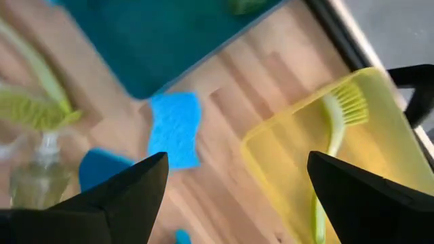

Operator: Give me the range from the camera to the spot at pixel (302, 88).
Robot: 31.2 cm
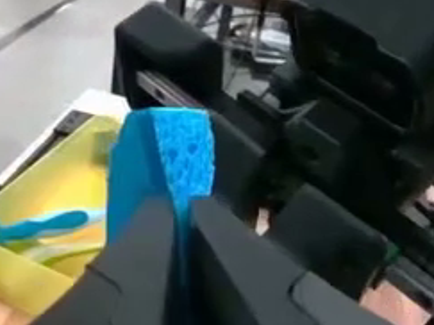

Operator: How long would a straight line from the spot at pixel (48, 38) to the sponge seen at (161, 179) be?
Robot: 321.9 cm
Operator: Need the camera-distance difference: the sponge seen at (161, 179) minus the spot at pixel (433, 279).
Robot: -8.0 cm
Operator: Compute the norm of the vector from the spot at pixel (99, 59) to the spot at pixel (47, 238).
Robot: 258.5 cm
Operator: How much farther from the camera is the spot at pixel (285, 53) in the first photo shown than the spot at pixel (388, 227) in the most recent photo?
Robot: 11.2 cm
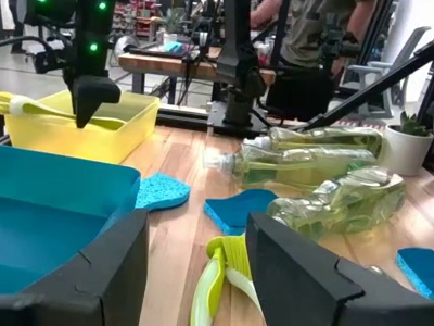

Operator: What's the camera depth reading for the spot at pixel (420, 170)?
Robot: 71.0 cm
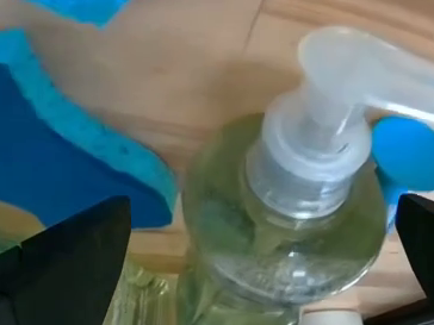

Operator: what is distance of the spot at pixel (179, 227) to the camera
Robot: 22.5 cm
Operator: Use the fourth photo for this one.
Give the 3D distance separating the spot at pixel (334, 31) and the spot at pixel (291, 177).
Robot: 4.4 cm
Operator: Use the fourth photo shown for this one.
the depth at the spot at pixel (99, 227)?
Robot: 8.7 cm
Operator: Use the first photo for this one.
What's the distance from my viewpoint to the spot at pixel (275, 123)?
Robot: 31.6 cm
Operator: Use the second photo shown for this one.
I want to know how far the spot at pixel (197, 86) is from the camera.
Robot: 22.4 cm
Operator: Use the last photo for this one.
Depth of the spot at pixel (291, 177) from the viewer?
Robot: 9.7 cm
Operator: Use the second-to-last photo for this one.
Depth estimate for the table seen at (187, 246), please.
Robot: 38.3 cm
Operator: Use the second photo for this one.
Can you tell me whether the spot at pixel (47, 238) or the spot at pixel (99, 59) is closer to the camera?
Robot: The spot at pixel (47, 238)
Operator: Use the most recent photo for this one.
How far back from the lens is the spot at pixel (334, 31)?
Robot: 10.7 cm
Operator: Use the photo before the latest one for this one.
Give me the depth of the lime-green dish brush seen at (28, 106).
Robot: 49.4 cm
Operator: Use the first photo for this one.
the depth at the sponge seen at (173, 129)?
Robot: 29.6 cm
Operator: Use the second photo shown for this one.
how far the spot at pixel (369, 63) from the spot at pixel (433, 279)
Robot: 7.1 cm
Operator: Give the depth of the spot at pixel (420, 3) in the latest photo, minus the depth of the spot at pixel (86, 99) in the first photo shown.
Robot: -20.7 cm
